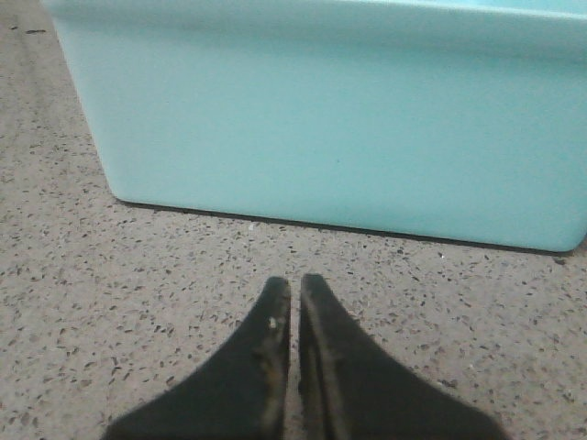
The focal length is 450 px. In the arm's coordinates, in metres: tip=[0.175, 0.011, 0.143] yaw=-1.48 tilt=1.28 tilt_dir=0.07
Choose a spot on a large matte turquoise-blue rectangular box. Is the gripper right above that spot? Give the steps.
Large matte turquoise-blue rectangular box: at (329, 118)
Where the gripper would land: (276, 417)
Gap right in the picture ≈ 0.013 m
Gap up in the picture ≈ 0.087 m
Picture right, in the arm's axes = (cos(yaw), sin(yaw)) = (cos(-1.48), sin(-1.48)) = (0.091, -0.996)
Picture up, in the arm's axes = (-sin(yaw), cos(yaw)) = (0.996, 0.091)
Move = gap right × picture right + gap up × picture up = 0.013 × (0.091, -0.996) + 0.087 × (0.996, 0.091) = (0.088, -0.005) m
Target = tip + move = (0.175, 0.011) + (0.088, -0.005) = (0.263, 0.006) m
Length of the move = √(0.088² + (-0.005)²) = 0.088 m
Lined up (within 0.02 m)? 0.088 ≥ 0.02, so no
